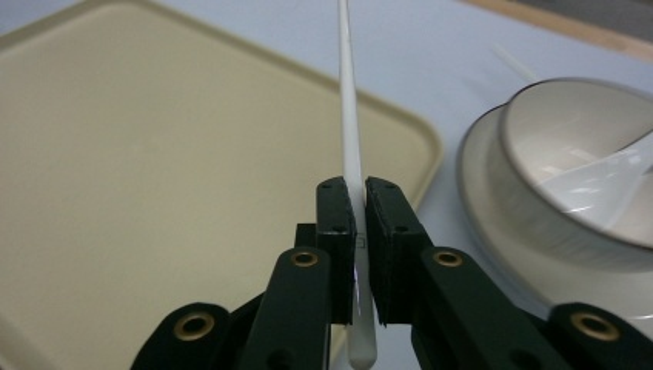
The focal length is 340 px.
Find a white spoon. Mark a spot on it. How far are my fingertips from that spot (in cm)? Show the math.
Where the fingertips would meet: at (352, 204), depth ≈ 11.2 cm
White spoon: at (592, 190), depth ≈ 19.3 cm
Ahead = object depth - fingertip depth = 19.3 - 11.2 = 8.1 cm
Right of the fingertips ≈ 14.6 cm
Down from the fingertips ≈ -0.3 cm
Total distance = sqrt(ahead^2 + right^2 + down^2) = sqrt(8.1^2 + 14.6^2 + (-0.3)^2) = 16.7 cm
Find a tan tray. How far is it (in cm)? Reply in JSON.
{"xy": [171, 127], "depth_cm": 25.3}
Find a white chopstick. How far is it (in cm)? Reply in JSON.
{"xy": [361, 335], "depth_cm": 8.1}
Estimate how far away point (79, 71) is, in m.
0.284
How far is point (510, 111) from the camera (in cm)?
18.8
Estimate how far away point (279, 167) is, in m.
0.236
